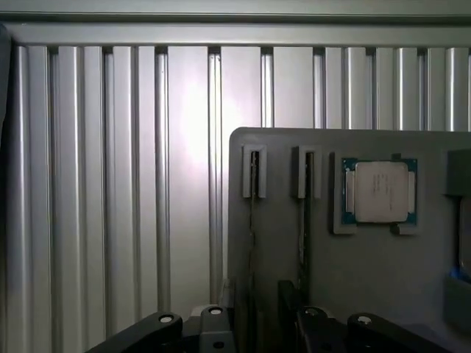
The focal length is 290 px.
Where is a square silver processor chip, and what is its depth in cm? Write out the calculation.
Pixel: (381, 182)
Edges: (381, 161), (381, 222)
Span in pixels = 222 - 161 = 61 px
Actual span ≈ 4.2 cm
Distance from the camera = focal length * actual span / span in pixels = 290 * 4.2 / 61 = 20.0 cm
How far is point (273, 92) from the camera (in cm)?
22.0
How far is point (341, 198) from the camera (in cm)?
20.2
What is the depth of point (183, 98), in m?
0.22
